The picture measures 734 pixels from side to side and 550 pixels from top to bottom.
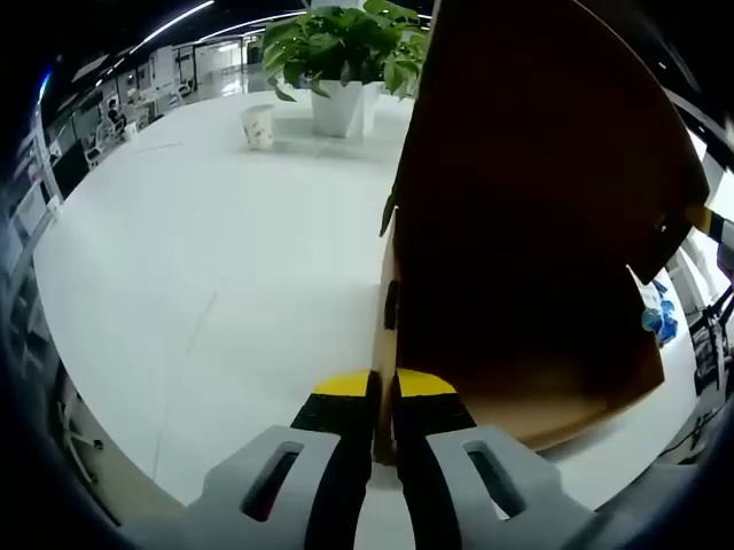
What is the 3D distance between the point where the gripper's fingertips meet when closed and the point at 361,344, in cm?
7.0

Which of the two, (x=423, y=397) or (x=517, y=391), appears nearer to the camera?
(x=423, y=397)

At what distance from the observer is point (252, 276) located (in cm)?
22.0

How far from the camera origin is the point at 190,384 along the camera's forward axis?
0.14 m

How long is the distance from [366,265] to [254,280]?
0.378 ft

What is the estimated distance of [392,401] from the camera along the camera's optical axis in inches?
3.41

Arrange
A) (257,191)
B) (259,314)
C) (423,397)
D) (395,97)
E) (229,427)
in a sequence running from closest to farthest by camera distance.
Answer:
(423,397) → (229,427) → (259,314) → (257,191) → (395,97)

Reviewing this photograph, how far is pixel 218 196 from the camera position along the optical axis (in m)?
0.30

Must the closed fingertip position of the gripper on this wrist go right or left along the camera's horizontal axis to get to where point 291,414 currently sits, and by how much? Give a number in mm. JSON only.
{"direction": "left", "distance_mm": 61}

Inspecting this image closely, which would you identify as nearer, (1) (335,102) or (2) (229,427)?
(2) (229,427)

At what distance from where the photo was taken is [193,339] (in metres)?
0.17

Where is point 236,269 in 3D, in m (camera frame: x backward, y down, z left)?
(-0.223, 0.005, 0.146)

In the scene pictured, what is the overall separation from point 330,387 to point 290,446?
1.42 inches

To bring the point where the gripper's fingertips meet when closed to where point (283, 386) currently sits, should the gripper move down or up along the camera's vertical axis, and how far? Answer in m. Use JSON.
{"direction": "down", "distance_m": 0.043}

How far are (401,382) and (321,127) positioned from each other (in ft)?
1.67

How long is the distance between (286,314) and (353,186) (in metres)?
0.21

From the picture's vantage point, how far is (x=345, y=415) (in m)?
0.07

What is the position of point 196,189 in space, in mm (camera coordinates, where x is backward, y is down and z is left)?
(-308, -126, 301)

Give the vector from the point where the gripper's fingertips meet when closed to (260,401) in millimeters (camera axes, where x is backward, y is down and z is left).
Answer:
(-25, 54, 87)

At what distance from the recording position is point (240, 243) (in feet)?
0.81

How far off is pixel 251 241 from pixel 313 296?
0.11m

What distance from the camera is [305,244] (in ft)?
0.84

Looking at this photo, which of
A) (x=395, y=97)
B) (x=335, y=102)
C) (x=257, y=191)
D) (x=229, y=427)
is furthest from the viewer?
(x=395, y=97)

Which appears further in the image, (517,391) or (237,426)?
(517,391)

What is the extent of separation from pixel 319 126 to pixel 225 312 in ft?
1.40

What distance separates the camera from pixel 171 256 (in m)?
0.22

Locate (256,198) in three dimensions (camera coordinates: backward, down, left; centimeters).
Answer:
(-29.9, -9.2, 16.8)
